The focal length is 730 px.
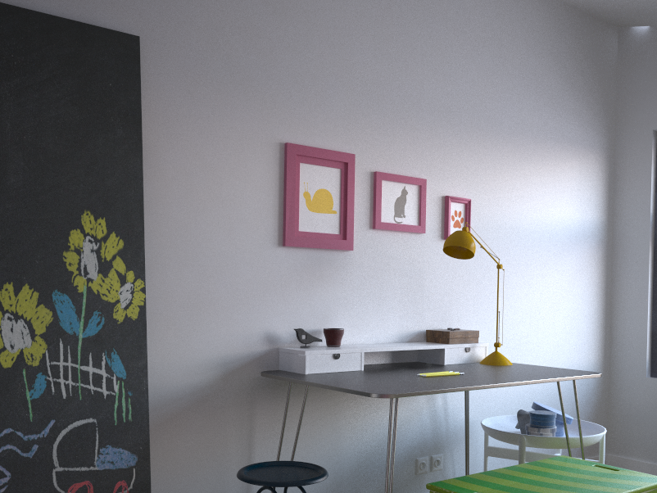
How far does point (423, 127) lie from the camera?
3.65 meters

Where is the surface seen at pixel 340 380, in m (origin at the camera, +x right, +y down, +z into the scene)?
(0.05, 0.51, 2.74)

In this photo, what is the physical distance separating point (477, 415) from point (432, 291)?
29.6 inches

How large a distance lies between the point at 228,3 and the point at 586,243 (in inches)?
104

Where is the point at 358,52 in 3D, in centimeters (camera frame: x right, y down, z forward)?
(14, -89, 341)

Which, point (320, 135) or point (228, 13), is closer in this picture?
point (228, 13)

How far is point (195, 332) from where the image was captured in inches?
113

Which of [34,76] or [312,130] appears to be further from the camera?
[312,130]

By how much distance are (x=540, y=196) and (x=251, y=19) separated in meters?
2.01

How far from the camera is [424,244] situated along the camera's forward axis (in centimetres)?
363

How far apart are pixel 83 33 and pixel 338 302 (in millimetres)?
1498

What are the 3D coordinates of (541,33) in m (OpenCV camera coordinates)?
(1.23, -1.22, 4.25)

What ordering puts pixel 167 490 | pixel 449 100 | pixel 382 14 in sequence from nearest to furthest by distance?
pixel 167 490, pixel 382 14, pixel 449 100

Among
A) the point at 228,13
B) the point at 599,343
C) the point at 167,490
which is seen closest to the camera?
the point at 167,490

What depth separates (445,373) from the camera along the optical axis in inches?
116

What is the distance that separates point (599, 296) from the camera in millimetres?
4538

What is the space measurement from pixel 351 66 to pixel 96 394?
1.85 meters

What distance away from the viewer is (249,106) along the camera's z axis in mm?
3053

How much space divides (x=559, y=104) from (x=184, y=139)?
2455 mm

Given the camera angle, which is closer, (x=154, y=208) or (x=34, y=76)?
(x=34, y=76)

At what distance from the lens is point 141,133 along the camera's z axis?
2.69 meters

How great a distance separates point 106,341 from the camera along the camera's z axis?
2.51m

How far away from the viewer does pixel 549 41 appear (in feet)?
14.1
